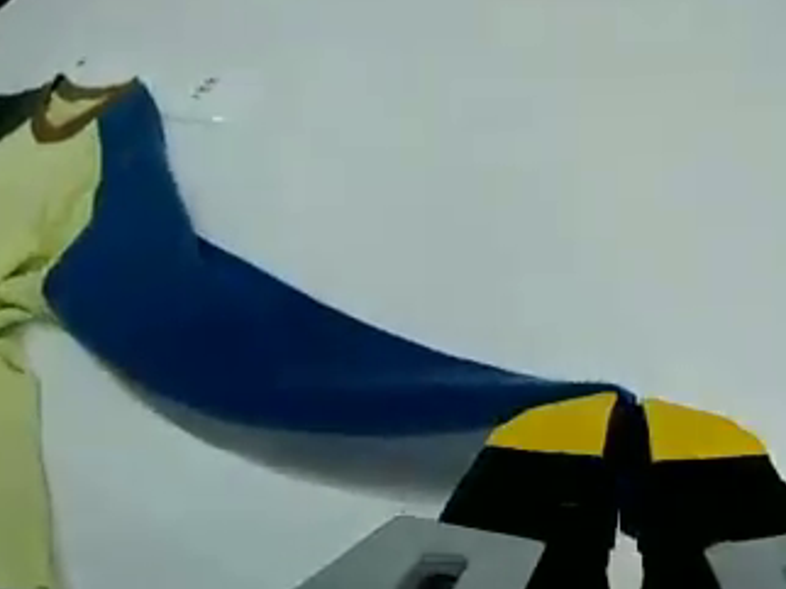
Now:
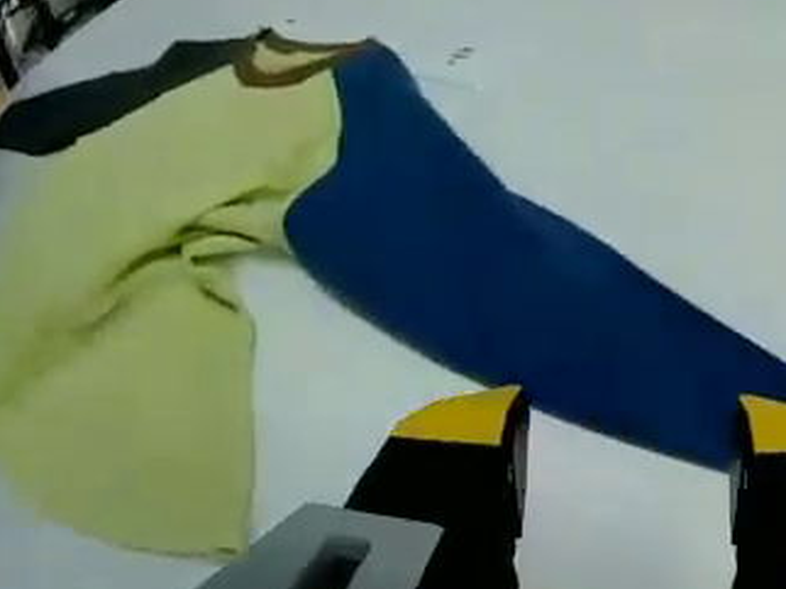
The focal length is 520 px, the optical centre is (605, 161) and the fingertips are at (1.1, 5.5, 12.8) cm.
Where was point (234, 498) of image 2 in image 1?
[41, 546]
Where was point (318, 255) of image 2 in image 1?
[68, 321]
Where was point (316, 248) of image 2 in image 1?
[66, 314]
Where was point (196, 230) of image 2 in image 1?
out of view
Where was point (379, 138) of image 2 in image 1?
[124, 191]
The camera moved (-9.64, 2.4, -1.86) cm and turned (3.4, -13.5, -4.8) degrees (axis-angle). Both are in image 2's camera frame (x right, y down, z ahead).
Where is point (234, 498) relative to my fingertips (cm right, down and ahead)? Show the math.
In image 1: (41, 546)
Lens distortion: too large to triangulate
Estimated depth ≈ 12.9 cm
Right of the camera ≈ -14.3 cm
Down from the camera ≈ 12.9 cm
From the fingertips = (right, down, depth) − fingertips = (-14.3, 12.9, 12.9) − (1.1, 5.5, 12.8) = (-15.4, 7.4, 0.1) cm
Between the fingers? no
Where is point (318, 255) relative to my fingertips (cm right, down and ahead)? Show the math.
In image 1: (68, 321)
Lens distortion: too large to triangulate
Estimated depth ≈ 20.9 cm
Right of the camera ≈ -13.1 cm
Down from the camera ≈ 4.3 cm
From the fingertips = (right, down, depth) − fingertips = (-13.1, 4.3, 20.9) − (1.1, 5.5, 12.8) = (-14.2, -1.2, 8.1) cm
Between the fingers? no
